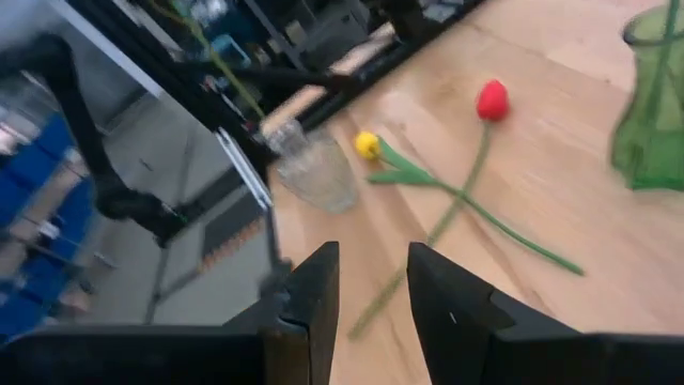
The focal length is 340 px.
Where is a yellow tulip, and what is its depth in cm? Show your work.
Position in the image: (367, 142)
Edge pixels: (367, 132), (367, 158)
Size in the image = 158 − 132 = 26 px
Actual size ≈ 3.7 cm
Depth = focal length × actual size ÷ size in the image = 340 × 3.7 ÷ 26 = 48.4 cm
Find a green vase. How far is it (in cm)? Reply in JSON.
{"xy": [647, 153], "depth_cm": 24.5}
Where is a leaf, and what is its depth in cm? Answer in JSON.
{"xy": [390, 176], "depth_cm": 43.3}
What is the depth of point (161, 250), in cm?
267.8
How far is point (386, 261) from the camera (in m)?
0.366
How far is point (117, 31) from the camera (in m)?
0.467
